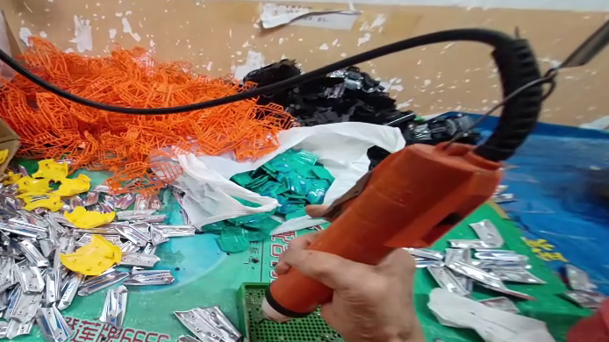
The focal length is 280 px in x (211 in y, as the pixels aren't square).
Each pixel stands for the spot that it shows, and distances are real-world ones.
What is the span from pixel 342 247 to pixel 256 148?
1.275 feet

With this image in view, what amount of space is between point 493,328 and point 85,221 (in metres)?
0.519

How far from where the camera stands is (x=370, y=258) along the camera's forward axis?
18.5cm

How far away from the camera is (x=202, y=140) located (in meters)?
0.472

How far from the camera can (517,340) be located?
0.355 metres

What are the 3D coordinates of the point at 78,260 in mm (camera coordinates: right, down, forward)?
(-259, 137, 250)

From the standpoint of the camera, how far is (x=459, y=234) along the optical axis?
0.552 metres

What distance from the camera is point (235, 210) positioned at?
1.183ft

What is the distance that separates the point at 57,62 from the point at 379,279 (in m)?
0.756

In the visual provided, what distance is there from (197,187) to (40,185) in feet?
0.951

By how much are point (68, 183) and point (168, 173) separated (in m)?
0.185

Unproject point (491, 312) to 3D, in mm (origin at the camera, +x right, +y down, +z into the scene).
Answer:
(204, 219, 386)

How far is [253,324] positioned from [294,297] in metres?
0.100

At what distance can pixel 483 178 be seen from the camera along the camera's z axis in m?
0.159

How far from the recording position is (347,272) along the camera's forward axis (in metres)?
0.171

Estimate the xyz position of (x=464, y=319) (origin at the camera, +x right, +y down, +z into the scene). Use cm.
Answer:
(17.2, 22.2, 36.3)

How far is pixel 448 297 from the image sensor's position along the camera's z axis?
1.254 ft

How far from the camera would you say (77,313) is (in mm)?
210
